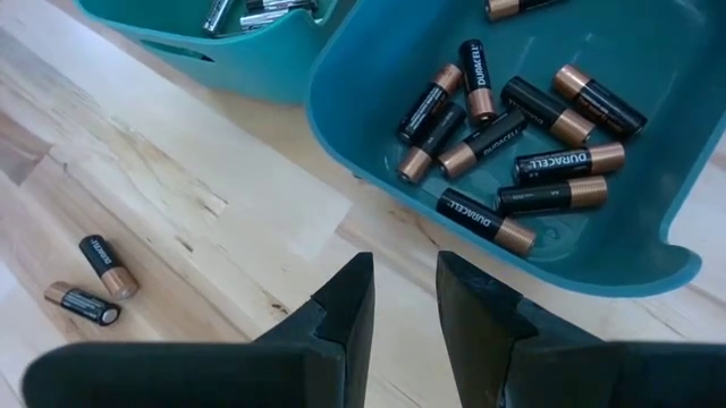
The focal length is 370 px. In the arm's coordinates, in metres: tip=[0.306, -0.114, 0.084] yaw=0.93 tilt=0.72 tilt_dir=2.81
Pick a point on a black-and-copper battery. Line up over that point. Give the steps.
Black-and-copper battery: pixel (542, 109)
Spot straight below the gripper: (432, 296)
Error right in the picture ≈ 0.063 m
Error up in the picture ≈ 0.092 m
Picture right, in the arm's axes = (cos(yaw), sin(yaw)) = (cos(0.93), sin(0.93)) = (0.598, 0.802)
Picture up, in the arm's axes = (-sin(yaw), cos(yaw)) = (-0.802, 0.598)
Move = error right * picture right + error up * picture up = 0.063 * (0.598, 0.802) + 0.092 * (-0.802, 0.598) = (-0.036, 0.106) m
New position = tip + move = (0.306, -0.114) + (-0.036, 0.106) = (0.270, -0.008) m
Distance to move = sqrt((-0.036)^2 + 0.106^2) = 0.112 m
Already lined up (within 0.02 m)? 0.112 >= 0.02, so no
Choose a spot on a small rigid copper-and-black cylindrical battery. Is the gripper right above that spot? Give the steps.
Small rigid copper-and-black cylindrical battery: pixel (445, 85)
Spot straight below the gripper: (432, 296)
Error right in the picture ≈ 0.014 m
Error up in the picture ≈ 0.113 m
Picture right, in the arm's axes = (cos(yaw), sin(yaw)) = (cos(0.93), sin(0.93)) = (0.598, 0.802)
Picture up, in the arm's axes = (-sin(yaw), cos(yaw)) = (-0.802, 0.598)
Move = error right * picture right + error up * picture up = 0.014 * (0.598, 0.802) + 0.113 * (-0.802, 0.598) = (-0.082, 0.079) m
New position = tip + move = (0.306, -0.114) + (-0.082, 0.079) = (0.224, -0.035) m
Distance to move = sqrt((-0.082)^2 + 0.079^2) = 0.114 m
Lined up (within 0.02 m)? 0.114 >= 0.02, so no
